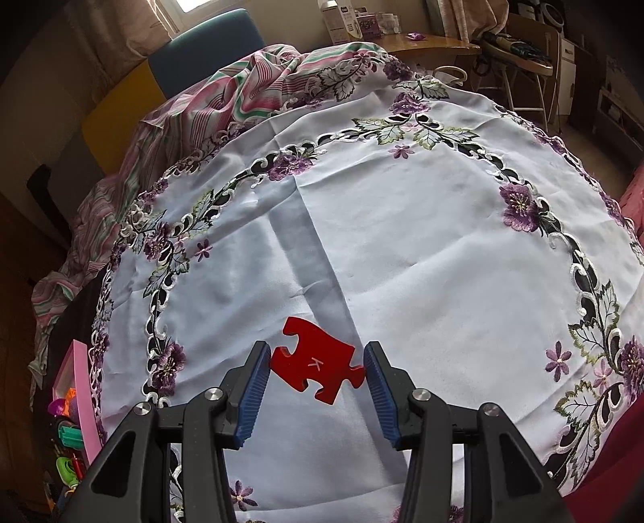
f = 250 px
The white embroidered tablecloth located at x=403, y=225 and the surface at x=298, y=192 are five inches apart.
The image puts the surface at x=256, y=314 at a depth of eight inches.
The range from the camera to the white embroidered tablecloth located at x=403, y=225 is eight inches.
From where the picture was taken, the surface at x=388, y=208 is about nine inches away.
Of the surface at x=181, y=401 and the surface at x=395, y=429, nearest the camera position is the surface at x=395, y=429.
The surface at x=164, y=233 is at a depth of thirteen inches.
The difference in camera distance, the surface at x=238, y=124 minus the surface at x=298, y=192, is four inches.
